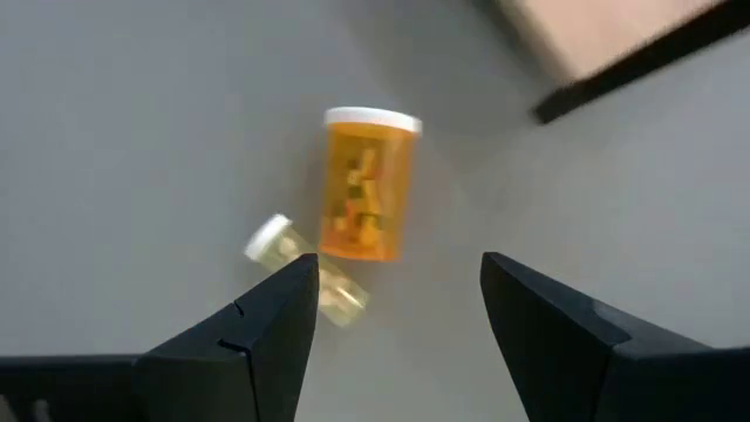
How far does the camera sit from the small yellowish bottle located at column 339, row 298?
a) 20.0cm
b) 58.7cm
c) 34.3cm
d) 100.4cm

a

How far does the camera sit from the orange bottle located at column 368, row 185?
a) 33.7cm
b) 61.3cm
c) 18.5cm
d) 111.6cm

c

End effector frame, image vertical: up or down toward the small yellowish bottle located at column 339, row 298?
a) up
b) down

b

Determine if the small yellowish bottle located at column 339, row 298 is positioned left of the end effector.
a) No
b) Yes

b

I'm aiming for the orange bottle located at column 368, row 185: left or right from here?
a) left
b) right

a

